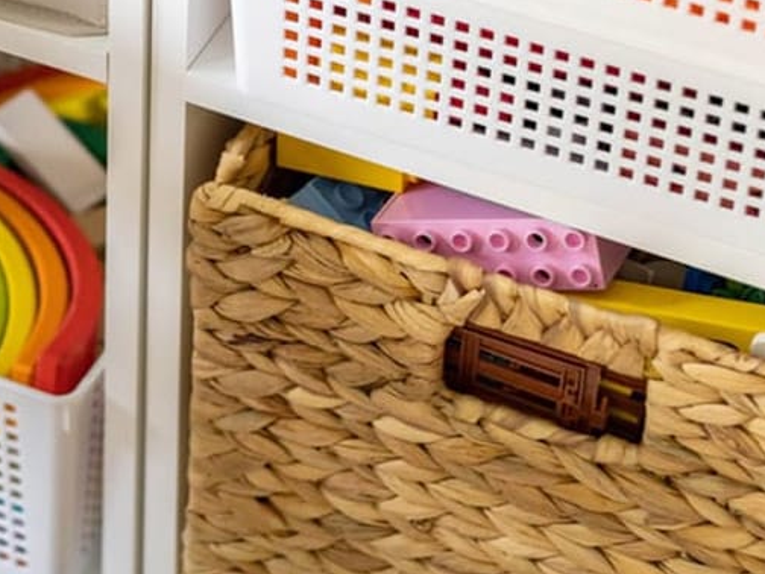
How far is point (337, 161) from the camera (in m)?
1.154
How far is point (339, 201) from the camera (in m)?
1.155
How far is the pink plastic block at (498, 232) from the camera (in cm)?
110.4
